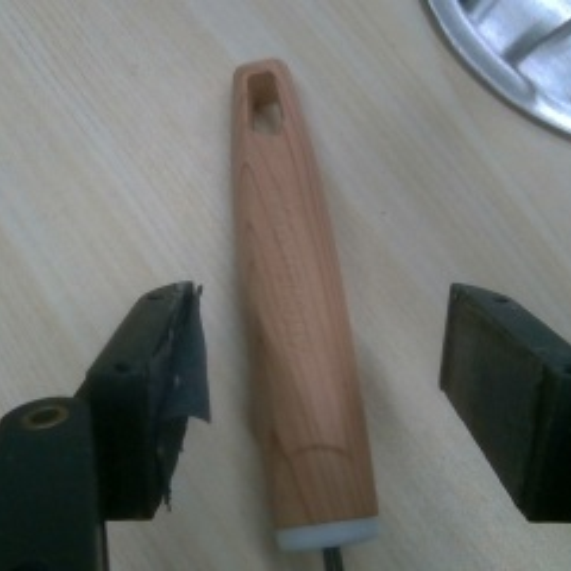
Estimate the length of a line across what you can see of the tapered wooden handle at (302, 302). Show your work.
Physical size ≈ 2.3 cm
Edge pixels: (245, 311), (344, 296)
Size in pixels = √((344 - 245)² + (311 - 296)²) = 100 px
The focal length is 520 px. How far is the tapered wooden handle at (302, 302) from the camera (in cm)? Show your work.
Distance from the camera = focal length · physical size / size in pixels = 520 · 2.3 / 100 = 12.0 cm
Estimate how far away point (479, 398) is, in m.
0.087
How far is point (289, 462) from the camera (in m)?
0.102
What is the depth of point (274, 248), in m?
0.121
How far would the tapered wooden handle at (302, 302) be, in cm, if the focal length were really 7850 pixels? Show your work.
Distance from the camera = focal length · physical size / size in pixels = 7850 · 2.3 / 100 = 180.6 cm
